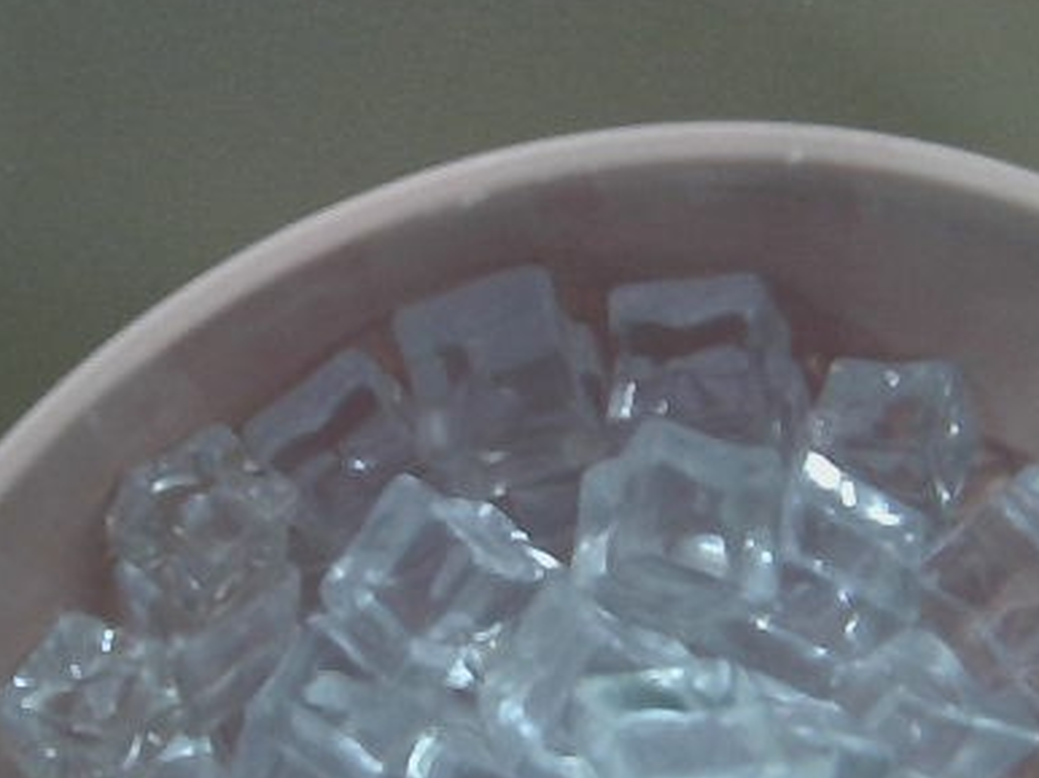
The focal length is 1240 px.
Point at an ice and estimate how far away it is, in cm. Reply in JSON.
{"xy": [87, 706], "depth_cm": 17.3}
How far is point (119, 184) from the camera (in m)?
0.213
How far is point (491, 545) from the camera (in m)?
0.171
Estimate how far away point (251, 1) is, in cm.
21.0
